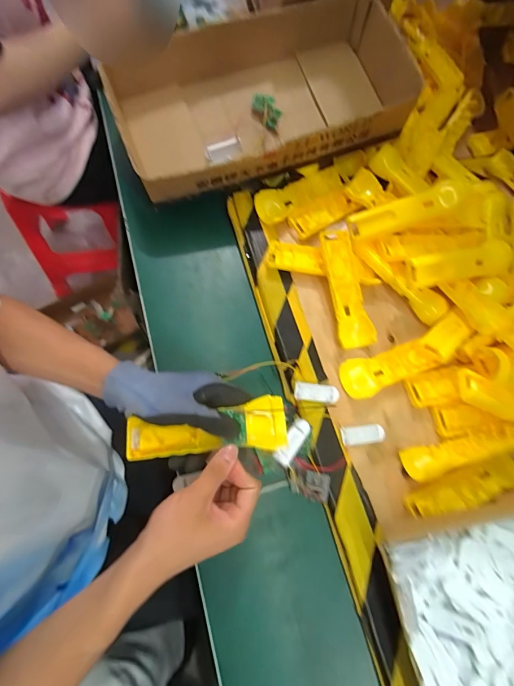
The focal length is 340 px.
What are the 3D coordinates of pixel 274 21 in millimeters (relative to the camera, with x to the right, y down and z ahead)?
(27, -496, 524)

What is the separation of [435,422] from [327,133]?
412mm

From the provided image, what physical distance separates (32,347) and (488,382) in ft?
1.721

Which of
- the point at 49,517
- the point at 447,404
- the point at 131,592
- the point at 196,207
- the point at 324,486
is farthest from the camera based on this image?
the point at 196,207

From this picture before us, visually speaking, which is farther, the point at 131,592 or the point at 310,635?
the point at 310,635

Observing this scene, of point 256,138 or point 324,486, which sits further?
point 256,138

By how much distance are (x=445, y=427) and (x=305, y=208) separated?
363 mm

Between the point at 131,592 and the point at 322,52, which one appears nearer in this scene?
the point at 131,592

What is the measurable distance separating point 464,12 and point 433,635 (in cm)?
99.4

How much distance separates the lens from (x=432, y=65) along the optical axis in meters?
0.641

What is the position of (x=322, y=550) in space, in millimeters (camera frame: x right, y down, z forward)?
(74, 237, 388)

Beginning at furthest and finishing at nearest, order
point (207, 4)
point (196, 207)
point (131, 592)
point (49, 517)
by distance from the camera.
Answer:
point (207, 4), point (196, 207), point (49, 517), point (131, 592)

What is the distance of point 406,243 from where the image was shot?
0.489 m

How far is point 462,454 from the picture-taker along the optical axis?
0.409 m

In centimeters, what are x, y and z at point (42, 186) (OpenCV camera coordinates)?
(-48.2, -35.3, 76.6)

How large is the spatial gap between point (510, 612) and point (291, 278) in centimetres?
43.0

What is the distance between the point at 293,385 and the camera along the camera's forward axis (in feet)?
1.432

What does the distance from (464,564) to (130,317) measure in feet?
3.746

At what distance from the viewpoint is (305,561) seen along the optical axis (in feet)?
1.260

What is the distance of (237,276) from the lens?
503 mm

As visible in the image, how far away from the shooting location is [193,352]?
45.3 centimetres

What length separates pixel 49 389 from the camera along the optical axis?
1.578ft

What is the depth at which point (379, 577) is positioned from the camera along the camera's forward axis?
0.374 meters
